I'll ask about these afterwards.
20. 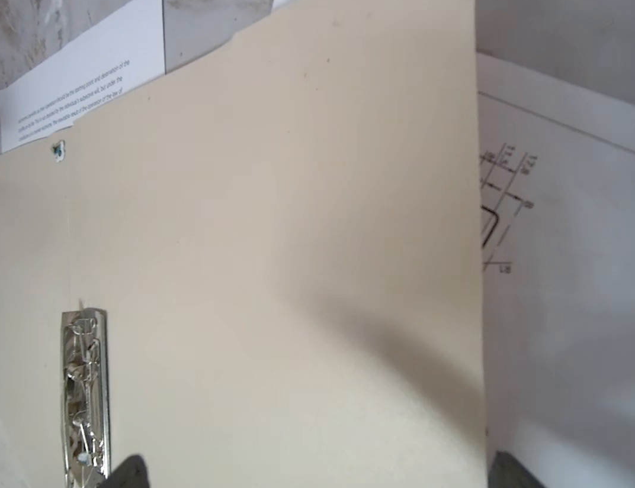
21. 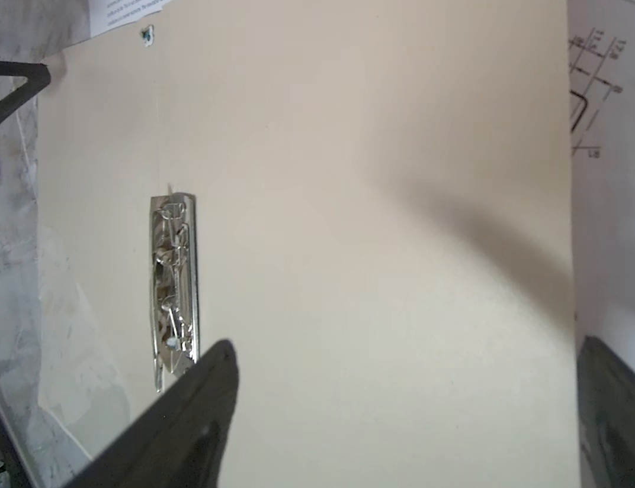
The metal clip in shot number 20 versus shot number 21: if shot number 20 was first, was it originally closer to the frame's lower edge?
Yes.
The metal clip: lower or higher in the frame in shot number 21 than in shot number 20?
Higher.
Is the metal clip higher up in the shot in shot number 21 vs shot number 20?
Yes.
